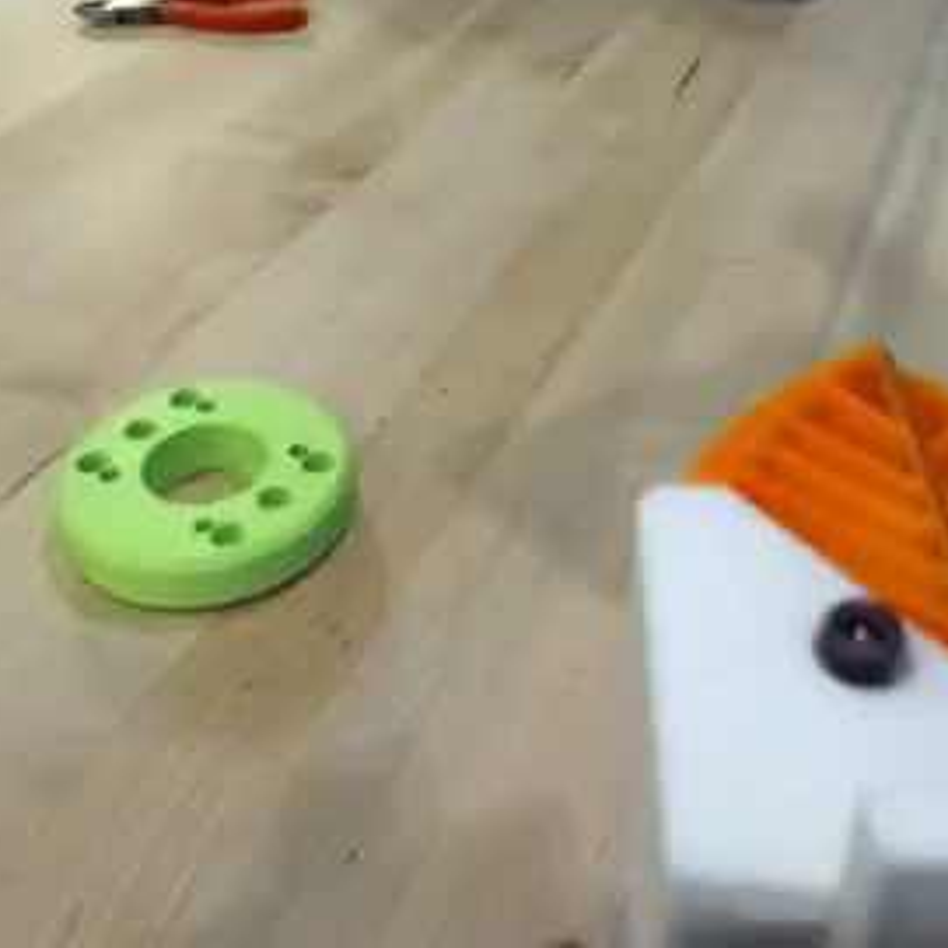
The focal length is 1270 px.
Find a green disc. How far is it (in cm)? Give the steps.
Location: (211, 474)
Edges: (61, 494), (351, 494)
Size in the image = 351 - 61 = 290 px
Real size ≈ 8.6 cm
Depth = focal length * real size / size in the image = 1270 * 8.6 / 290 = 37.7 cm
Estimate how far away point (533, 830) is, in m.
0.317
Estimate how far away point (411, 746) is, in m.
0.335
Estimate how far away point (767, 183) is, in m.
0.590
